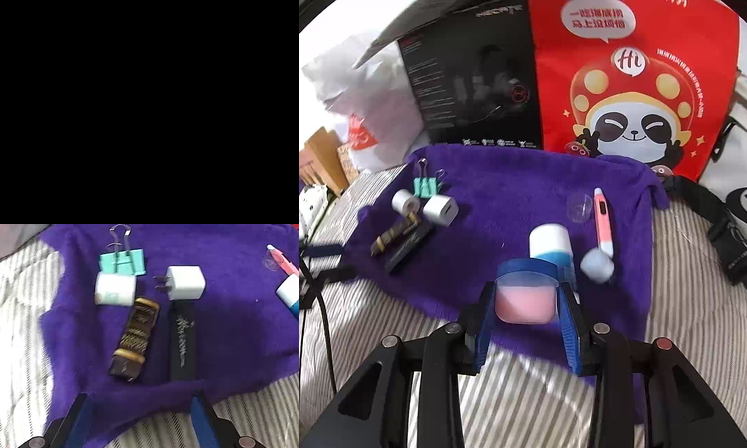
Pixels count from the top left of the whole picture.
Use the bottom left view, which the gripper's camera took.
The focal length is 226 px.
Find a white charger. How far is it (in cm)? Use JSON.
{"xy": [185, 282], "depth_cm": 19.4}
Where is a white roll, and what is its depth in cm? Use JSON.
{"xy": [115, 289], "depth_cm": 18.1}
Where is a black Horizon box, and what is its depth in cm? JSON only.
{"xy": [181, 340], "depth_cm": 17.9}
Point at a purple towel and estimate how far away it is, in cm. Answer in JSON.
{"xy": [229, 321], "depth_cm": 20.8}
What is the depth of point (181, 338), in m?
0.180
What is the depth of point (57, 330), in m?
0.148
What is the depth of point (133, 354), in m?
0.167
